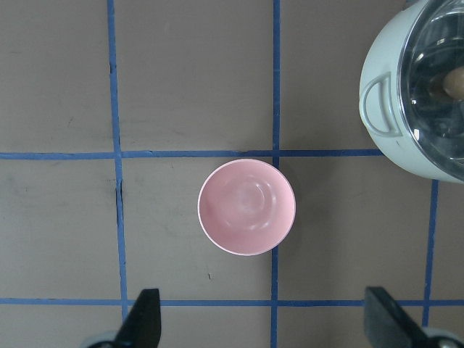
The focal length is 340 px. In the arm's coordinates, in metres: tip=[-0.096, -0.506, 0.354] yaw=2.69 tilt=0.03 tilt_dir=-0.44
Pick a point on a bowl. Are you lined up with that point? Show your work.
Bowl: at (247, 206)
Where the gripper would land: (249, 188)
Error right in the picture ≈ -0.003 m
Error up in the picture ≈ -0.027 m
Picture right, in the arm's axes = (cos(yaw), sin(yaw)) = (cos(2.69), sin(2.69)) = (-0.900, 0.436)
Picture up, in the arm's axes = (-sin(yaw), cos(yaw)) = (-0.436, -0.900)
Move = error right × picture right + error up × picture up = -0.003 × (-0.900, 0.436) + (-0.027) × (-0.436, -0.900) = (0.014, 0.023) m
Target = tip + move = (-0.096, -0.506) + (0.014, 0.023) = (-0.082, -0.483) m
Distance to move = √(0.014² + 0.023²) = 0.027 m
Lined up (within 0.02 m)? 0.027 ≥ 0.02, so no
